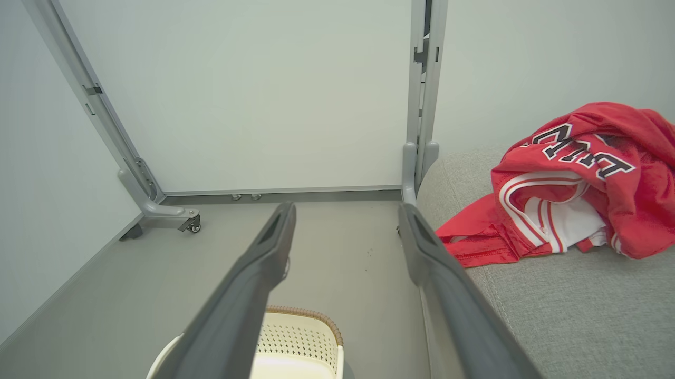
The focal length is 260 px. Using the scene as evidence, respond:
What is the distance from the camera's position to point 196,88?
789mm

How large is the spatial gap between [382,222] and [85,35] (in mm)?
1096

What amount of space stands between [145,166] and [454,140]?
113.4 cm

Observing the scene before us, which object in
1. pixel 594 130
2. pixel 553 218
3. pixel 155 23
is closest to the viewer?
pixel 594 130

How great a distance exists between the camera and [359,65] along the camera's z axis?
2.332ft

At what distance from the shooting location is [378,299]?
671 mm

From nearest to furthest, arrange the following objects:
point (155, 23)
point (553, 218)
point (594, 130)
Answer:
point (594, 130)
point (553, 218)
point (155, 23)

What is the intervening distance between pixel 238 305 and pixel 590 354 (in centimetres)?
29.4

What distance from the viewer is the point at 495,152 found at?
481 millimetres

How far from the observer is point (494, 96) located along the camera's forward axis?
0.719 meters

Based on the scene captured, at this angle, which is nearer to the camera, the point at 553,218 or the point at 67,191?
the point at 553,218

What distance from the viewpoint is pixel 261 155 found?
910 millimetres

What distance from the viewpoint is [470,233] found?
326 millimetres

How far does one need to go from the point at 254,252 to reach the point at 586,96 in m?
0.991

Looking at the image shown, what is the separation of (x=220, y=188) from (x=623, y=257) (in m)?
1.091

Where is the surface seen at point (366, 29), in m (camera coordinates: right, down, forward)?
(0.070, -0.464, 0.657)

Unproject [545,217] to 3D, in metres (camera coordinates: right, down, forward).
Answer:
(0.236, 0.010, 0.288)

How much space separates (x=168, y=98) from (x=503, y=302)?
102.0 centimetres

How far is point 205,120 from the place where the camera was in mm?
850

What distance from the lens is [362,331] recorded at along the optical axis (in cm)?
60.7

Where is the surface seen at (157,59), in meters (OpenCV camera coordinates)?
(-0.548, -0.447, 0.746)

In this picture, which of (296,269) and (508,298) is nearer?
(508,298)

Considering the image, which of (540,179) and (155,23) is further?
(155,23)
